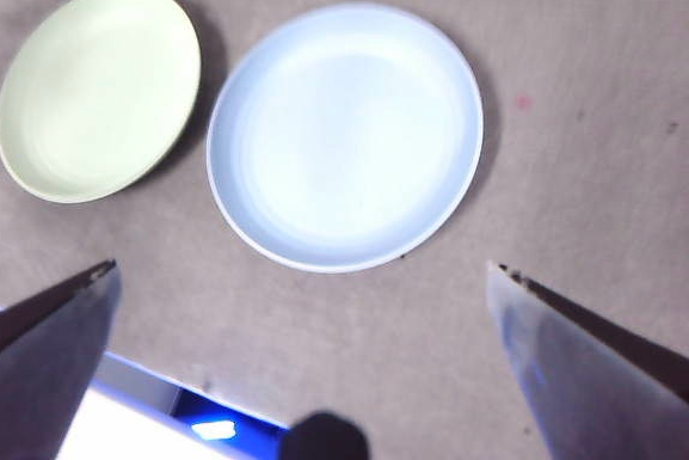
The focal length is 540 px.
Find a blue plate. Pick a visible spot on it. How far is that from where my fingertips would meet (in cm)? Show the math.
Where the fingertips would meet: at (316, 275), depth ≈ 13.4 cm
Blue plate: at (346, 134), depth ≈ 40.0 cm
Forward = object depth − fingertip depth = 40.0 − 13.4 = 26.6 cm
Right of the fingertips ≈ 2.3 cm
Down from the fingertips ≈ -5.4 cm
Distance = √(forward² + right² + down²) = √(26.6² + 2.3² + (-5.4)²) = 27.2 cm
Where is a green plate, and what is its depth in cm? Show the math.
Position in the image: (99, 90)
Edges: (14, 178), (183, 10)
Apparent size = √((183 − 14)² + (178 − 10)²) = 238 px
Physical size ≈ 19.9 cm
Distance from the camera = focal length × physical size / apparent size = 540 × 19.9 / 238 = 45.2 cm
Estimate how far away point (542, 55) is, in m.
0.374
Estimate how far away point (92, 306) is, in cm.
9.2
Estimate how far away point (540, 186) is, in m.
0.349
